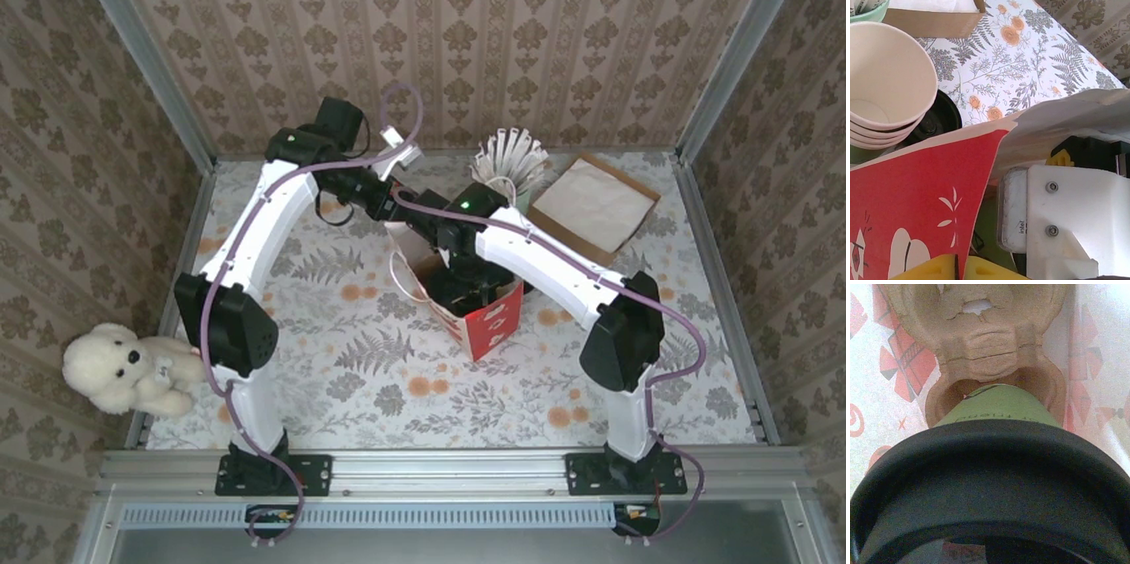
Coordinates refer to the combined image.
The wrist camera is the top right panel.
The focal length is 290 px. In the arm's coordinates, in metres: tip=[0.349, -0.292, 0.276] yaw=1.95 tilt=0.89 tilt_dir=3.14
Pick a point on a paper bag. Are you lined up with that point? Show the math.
Paper bag: at (909, 201)
Spot straight below the gripper: (858, 271)
Offset right in the image ≈ -0.009 m, ignoring height (the point only appears right of the landing spot because of the viewpoint)
Offset up in the image ≈ 0.028 m
Image right, in the arm's axes = (cos(yaw), sin(yaw)) = (cos(1.95), sin(1.95)) = (-0.370, 0.929)
Image up, in the arm's axes = (-sin(yaw), cos(yaw)) = (-0.929, -0.370)
Move = offset right × image right + offset up × image up = -0.009 × (-0.370, 0.929) + 0.028 × (-0.929, -0.370) = (-0.023, -0.019) m
Goal = tip + move = (0.349, -0.292) + (-0.023, -0.019) = (0.326, -0.311) m
Length of the move = √((-0.023)² + (-0.019)²) = 0.030 m
Lined up (within 0.02 m)? 0.030 ≥ 0.02, so no
